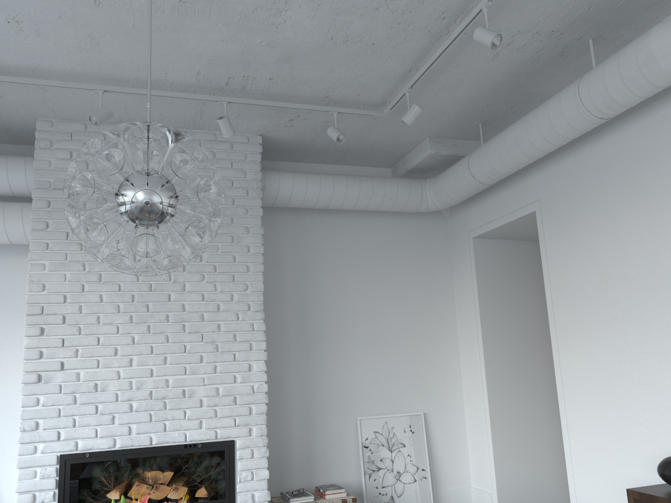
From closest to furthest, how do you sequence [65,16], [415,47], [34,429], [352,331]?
[65,16], [415,47], [34,429], [352,331]

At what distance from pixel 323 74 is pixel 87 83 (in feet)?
4.96

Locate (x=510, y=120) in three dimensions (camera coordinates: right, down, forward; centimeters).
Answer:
(142, -107, 472)

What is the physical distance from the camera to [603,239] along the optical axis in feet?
12.5

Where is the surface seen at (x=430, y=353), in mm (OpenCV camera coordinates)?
(897, 964, 5465)

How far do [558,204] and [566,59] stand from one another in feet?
3.35

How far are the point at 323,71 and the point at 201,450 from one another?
9.06ft

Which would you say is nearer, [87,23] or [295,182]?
[87,23]

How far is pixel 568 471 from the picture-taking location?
412 centimetres

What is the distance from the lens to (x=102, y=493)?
3.90 metres

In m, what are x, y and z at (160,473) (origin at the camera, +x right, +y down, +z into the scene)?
(-1.22, 1.54, 4.03)

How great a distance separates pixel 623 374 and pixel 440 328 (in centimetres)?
206

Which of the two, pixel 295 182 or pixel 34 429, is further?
pixel 295 182

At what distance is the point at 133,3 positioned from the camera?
9.90 ft

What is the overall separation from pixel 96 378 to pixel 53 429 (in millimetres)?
413

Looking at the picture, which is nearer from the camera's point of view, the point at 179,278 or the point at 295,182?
the point at 179,278

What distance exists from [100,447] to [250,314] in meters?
1.36

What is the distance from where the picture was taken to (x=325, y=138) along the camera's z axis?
4911mm

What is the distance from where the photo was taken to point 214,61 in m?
3.61

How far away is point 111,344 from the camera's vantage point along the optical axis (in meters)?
4.09

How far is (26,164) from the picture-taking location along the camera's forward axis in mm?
4274

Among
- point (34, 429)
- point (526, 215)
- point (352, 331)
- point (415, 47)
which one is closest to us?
point (415, 47)

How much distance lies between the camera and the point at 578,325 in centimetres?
403
